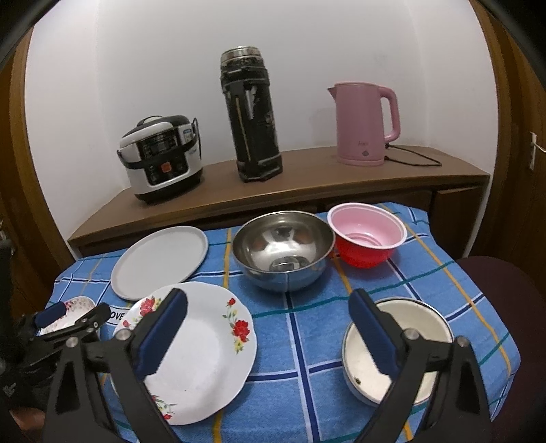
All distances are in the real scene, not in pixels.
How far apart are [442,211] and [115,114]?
1.212 m

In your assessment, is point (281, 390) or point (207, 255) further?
point (207, 255)

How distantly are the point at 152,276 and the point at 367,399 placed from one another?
0.337 m

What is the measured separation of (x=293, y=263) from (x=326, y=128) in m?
0.649

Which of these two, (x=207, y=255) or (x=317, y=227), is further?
(x=207, y=255)

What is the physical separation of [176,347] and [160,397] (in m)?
0.066

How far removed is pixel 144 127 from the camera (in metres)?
0.377

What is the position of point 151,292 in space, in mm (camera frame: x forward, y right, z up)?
(276, -178, -91)

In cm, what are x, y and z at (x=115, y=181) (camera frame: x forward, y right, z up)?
(69.2, -63.5, 21.6)

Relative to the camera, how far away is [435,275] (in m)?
0.218

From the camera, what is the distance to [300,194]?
0.411m

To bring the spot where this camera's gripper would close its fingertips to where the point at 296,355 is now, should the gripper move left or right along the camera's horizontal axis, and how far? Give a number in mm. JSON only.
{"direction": "right", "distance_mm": 28}

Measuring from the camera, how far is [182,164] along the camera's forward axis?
462 millimetres

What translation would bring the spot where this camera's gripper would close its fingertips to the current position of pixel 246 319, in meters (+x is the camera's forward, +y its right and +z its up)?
(0.065, -0.021, -0.049)

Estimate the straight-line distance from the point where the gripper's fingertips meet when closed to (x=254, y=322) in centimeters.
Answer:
11.4

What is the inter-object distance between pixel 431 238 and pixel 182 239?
0.471 m

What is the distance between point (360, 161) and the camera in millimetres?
487

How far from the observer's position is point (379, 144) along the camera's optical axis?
46.5 centimetres

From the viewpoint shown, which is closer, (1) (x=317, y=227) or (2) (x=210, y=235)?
(1) (x=317, y=227)

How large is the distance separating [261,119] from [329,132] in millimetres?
413

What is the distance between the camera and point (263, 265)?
0.277 metres

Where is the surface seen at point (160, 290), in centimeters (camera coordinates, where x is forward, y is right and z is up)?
(24.3, -14.0, -7.5)

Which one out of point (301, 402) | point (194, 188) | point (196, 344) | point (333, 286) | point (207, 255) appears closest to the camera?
point (301, 402)

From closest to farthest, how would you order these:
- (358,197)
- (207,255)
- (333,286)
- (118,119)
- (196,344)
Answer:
1. (196,344)
2. (333,286)
3. (207,255)
4. (358,197)
5. (118,119)

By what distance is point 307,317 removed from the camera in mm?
218

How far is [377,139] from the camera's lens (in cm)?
45.8

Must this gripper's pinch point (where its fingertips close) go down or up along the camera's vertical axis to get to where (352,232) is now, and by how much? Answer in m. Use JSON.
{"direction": "up", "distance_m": 0.037}
